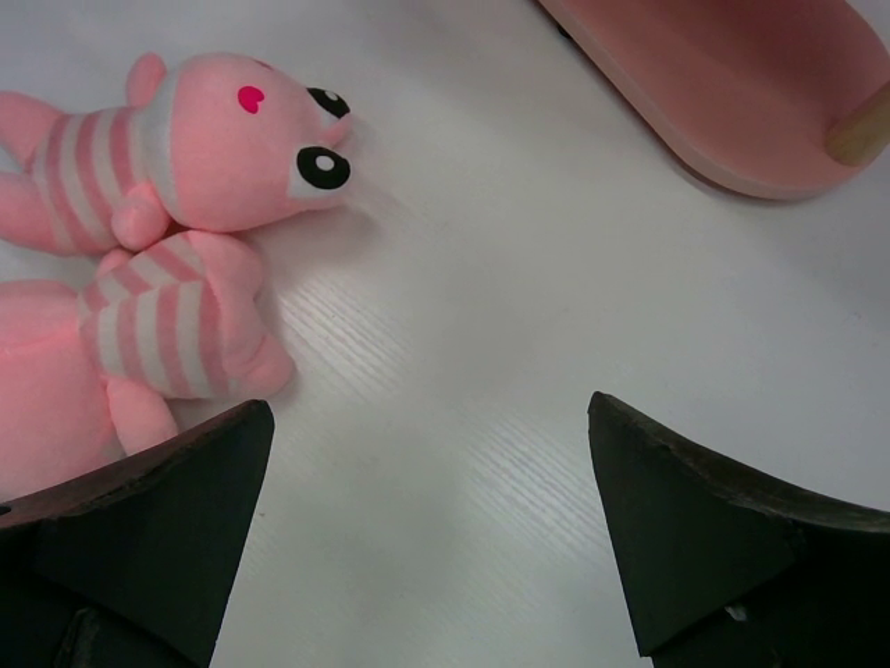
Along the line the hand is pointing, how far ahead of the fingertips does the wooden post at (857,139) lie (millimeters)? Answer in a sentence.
Along the gripper's pointing direction, the wooden post at (857,139) lies ahead of the fingertips by 229 millimeters.
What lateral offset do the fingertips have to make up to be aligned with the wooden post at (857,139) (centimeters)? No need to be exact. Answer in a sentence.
The sideways correction needed to align the end effector with the wooden post at (857,139) is 26 centimeters to the right.
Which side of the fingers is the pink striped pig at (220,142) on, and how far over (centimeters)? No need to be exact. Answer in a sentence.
I need to move sideways to line up with the pink striped pig at (220,142), and the move is 11 centimeters to the left.
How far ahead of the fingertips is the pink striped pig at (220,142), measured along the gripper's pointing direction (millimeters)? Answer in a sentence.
For the fingertips to be even with the pink striped pig at (220,142), the arm must advance 171 millimeters.
